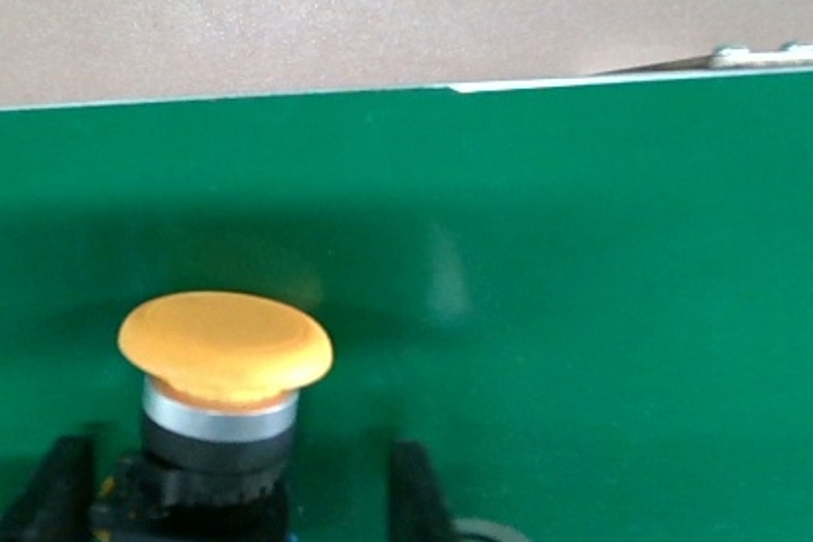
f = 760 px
How wide does the orange-yellow button measure? Reply in plain English. Roughly 0.037 m.
What's the range from the camera to the orange-yellow button? Reply in plain English. The orange-yellow button sits about 0.128 m away.
